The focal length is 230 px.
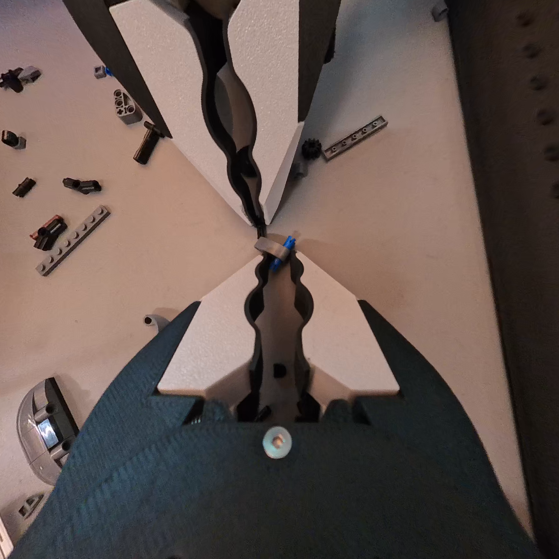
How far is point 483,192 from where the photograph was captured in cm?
14.5

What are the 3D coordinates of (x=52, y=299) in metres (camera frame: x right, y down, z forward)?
(-0.160, 0.014, 0.166)

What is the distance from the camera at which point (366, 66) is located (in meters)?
0.168

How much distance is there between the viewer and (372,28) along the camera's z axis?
0.172 m

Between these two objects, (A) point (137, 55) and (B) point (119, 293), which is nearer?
(A) point (137, 55)

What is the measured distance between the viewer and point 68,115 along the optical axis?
7.30 inches

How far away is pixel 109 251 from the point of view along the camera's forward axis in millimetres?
167

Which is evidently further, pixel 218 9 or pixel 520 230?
pixel 520 230

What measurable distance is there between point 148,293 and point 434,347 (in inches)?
7.30

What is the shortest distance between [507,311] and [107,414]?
18.8cm

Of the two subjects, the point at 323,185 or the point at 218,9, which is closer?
the point at 218,9

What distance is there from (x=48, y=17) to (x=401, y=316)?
372 mm

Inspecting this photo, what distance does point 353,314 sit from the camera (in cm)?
8.7

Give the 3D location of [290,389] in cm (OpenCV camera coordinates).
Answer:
(0.7, 6.7, 14.4)

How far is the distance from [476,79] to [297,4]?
14.5 centimetres

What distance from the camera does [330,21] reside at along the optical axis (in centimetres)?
7.9

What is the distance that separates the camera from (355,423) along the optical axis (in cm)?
6.2
